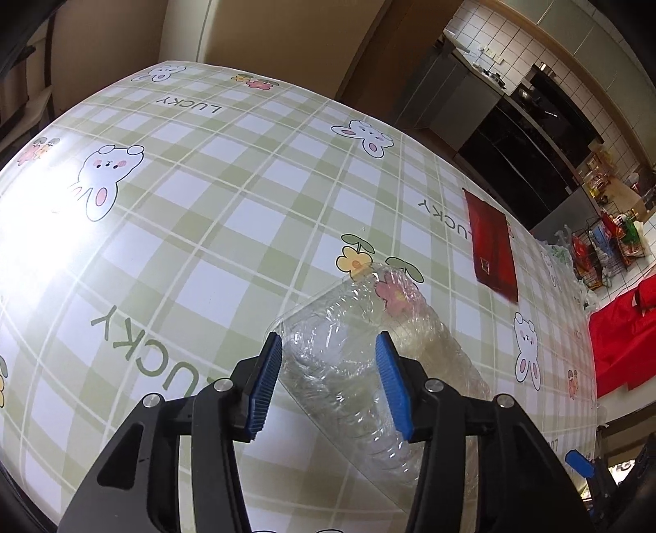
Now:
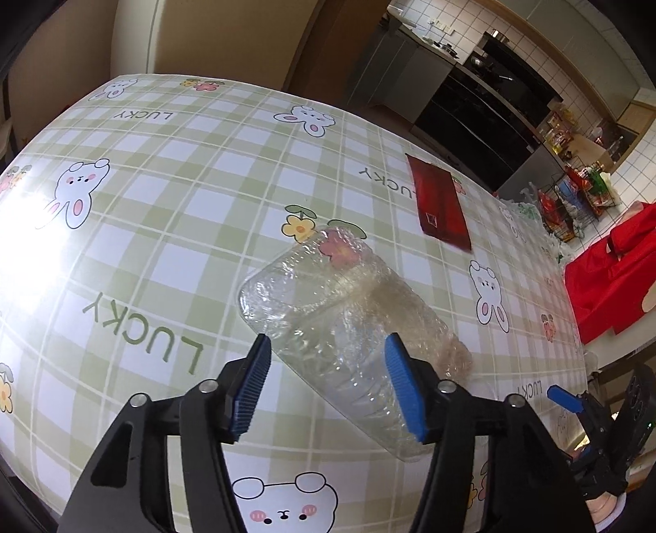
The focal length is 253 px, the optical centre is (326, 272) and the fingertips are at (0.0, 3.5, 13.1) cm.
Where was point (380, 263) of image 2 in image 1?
[432, 316]
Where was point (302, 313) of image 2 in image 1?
[345, 376]
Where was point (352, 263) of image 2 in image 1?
[408, 313]
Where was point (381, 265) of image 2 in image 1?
[434, 319]
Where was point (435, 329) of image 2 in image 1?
[478, 391]
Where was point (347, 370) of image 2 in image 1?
[385, 440]
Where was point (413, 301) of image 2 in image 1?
[461, 362]
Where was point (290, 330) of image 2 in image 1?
[329, 395]
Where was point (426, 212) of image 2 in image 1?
[480, 256]
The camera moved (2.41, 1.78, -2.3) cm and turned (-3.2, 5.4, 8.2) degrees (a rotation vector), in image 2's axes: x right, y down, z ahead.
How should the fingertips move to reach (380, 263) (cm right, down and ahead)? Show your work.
Match in image 1: (432, 316)
Lens distortion: too large to triangulate
Depth by eye ≈ 19.4 cm
Right of the camera = (x - centre x) · depth / focal length = (380 - 326) · 19.4 / 253 = 4.1 cm
Down from the camera = (y - centre y) · depth / focal length = (263 - 272) · 19.4 / 253 = -0.7 cm
Offset = (right, down, depth) - fingertips = (4.1, -0.7, 19.4) - (0.0, 3.5, 13.1) = (4.1, -4.2, 6.3) cm
Between the fingers? no
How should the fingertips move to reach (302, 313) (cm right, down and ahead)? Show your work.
Match in image 1: (345, 376)
Lens distortion: small
With the camera's turn undone = (345, 376) rotated by (3.2, -5.4, -8.2) degrees = (334, 357)
Shift in y = 357 - 313 = 44 px
Pixels from centre = 357 - 272 = 85 px
Depth = (focal length · move down - pixels from centre · move ahead) / shift = (253 · 1.78 - 85 · (-2.3)) / 44 = (450.34 - (-195.5)) / 44 = 645.84 / 44 = 14.7 cm
Right of the camera = (x - centre x) · depth / focal length = (302 - 326) · 14.7 / 253 = -1.4 cm
Down from the camera = (y - centre y) · depth / focal length = (313 - 272) · 14.7 / 253 = 2.4 cm
Offset = (right, down, depth) - fingertips = (-1.4, 2.4, 14.7) - (0.0, 3.5, 13.1) = (-1.4, -1.1, 1.6) cm
Between the fingers? no
